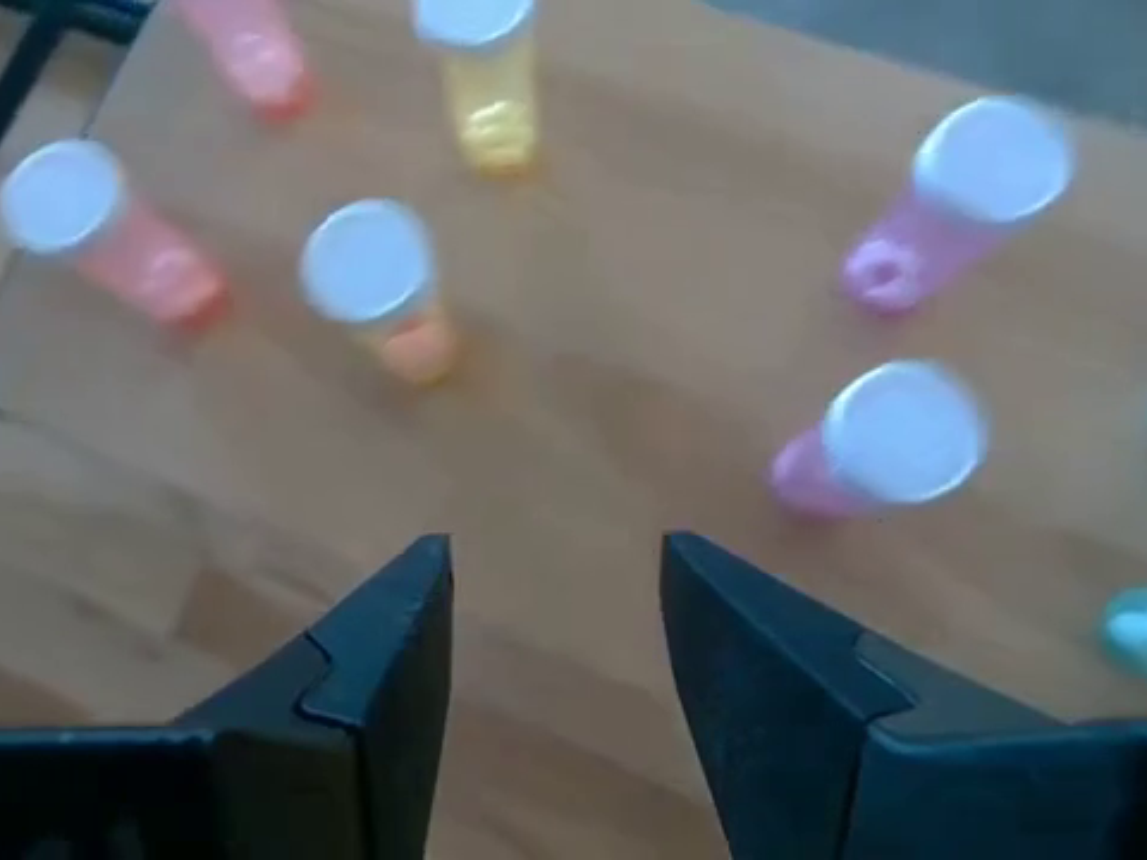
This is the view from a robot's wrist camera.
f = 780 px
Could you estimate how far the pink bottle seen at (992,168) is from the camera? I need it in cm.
15 cm
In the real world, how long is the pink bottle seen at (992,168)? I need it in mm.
63 mm
